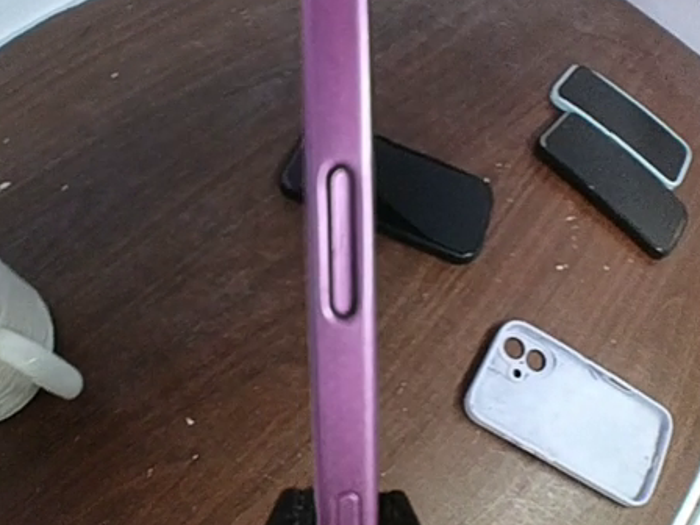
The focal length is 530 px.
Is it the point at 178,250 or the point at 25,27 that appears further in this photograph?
the point at 25,27

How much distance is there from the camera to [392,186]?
37.6 centimetres

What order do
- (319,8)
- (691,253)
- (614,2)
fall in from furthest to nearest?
(614,2)
(691,253)
(319,8)

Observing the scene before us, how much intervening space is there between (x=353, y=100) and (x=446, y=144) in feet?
1.239

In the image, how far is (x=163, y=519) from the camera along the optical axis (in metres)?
0.263

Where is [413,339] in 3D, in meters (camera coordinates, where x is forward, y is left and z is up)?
(0.335, -0.041, -0.050)

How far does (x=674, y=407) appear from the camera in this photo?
0.334 m

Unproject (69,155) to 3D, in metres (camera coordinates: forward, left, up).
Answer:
(0.367, 0.220, 0.083)

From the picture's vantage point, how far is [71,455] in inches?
10.62

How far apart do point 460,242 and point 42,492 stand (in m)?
0.318

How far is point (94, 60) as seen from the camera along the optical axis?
41.8cm

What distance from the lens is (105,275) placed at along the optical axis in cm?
32.6

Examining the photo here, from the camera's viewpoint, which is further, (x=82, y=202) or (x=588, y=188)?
(x=588, y=188)

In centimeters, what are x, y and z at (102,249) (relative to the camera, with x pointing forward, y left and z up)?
(33.5, 17.1, 0.8)

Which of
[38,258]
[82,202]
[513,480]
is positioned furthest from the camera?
[82,202]

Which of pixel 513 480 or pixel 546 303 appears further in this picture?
pixel 546 303

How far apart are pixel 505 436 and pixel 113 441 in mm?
238

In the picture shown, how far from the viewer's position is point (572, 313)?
0.360 m

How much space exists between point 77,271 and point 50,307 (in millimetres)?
31

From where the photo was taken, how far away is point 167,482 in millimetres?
273

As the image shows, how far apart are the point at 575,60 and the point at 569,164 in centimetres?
17.7

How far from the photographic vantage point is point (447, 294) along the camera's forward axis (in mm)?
354

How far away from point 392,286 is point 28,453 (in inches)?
10.24
